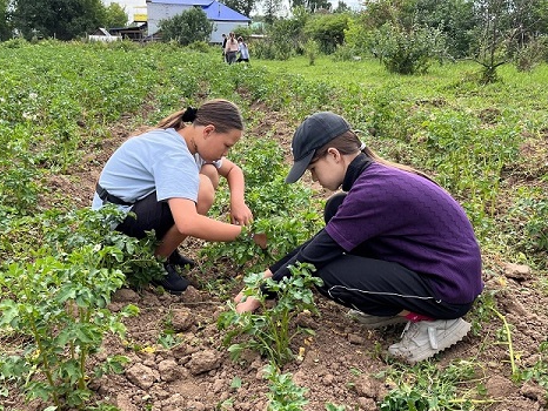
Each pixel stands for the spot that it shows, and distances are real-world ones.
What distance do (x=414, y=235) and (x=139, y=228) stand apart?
157 centimetres

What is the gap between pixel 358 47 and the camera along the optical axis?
2569 centimetres

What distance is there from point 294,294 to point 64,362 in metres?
0.95

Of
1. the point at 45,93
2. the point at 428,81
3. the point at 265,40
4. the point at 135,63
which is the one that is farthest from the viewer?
the point at 265,40

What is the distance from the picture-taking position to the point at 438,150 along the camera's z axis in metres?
6.08

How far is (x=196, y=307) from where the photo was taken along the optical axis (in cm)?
326

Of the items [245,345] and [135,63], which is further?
[135,63]

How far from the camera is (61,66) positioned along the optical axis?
609 inches

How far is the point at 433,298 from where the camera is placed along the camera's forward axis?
2580 mm

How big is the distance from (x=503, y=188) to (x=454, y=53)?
17.2 m

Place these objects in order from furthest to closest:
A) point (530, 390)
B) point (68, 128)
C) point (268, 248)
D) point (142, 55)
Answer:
point (142, 55) > point (68, 128) > point (268, 248) > point (530, 390)

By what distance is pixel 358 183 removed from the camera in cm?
251

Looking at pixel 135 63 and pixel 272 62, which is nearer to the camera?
pixel 135 63

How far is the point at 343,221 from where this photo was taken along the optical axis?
8.17ft

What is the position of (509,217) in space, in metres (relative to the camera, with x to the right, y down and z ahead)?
(1.90, 0.10, 4.45)

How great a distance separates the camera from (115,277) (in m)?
2.09

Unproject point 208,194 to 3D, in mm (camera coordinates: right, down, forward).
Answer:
(-407, -70, 3391)

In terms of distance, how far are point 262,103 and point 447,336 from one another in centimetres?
870

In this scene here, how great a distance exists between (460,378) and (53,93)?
25.9 ft

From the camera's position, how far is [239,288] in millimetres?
3436

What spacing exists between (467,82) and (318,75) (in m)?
6.28

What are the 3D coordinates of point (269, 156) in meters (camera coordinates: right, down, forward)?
(-0.04, -0.41, 4.61)

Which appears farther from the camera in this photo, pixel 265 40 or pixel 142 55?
pixel 265 40
